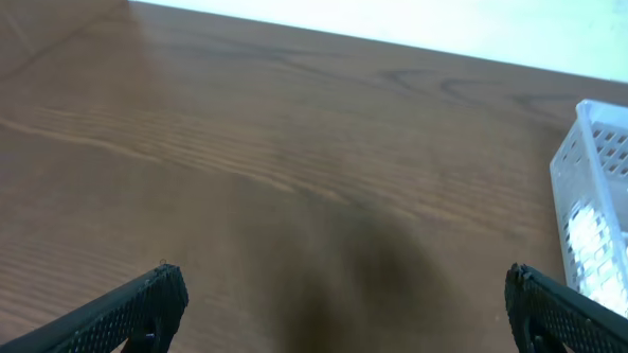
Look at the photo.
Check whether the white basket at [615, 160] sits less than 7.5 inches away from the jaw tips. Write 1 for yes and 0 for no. 0
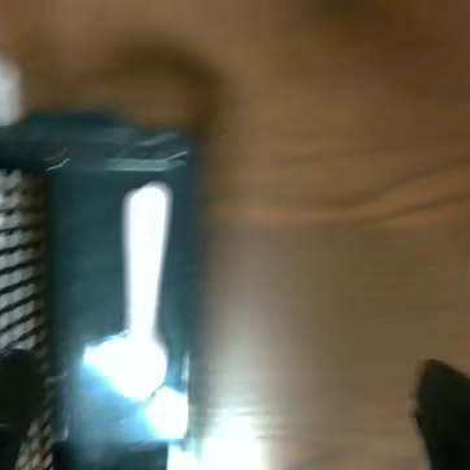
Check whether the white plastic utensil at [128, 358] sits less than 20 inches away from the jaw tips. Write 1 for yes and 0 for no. 1
